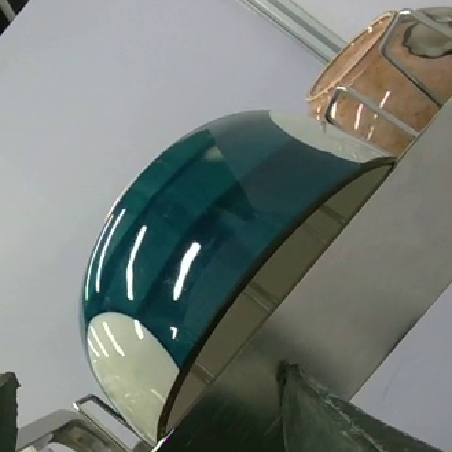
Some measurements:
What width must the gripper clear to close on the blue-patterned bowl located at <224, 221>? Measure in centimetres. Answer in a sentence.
A grasp on the blue-patterned bowl located at <224, 221> requires a jaw opening of about 5.0 cm.
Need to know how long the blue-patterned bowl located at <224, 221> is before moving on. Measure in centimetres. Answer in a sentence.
The longest visible dimension of the blue-patterned bowl located at <224, 221> is 9.1 cm.
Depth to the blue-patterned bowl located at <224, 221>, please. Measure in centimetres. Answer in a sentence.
The blue-patterned bowl located at <224, 221> lies at roughly 14.1 cm from the camera.
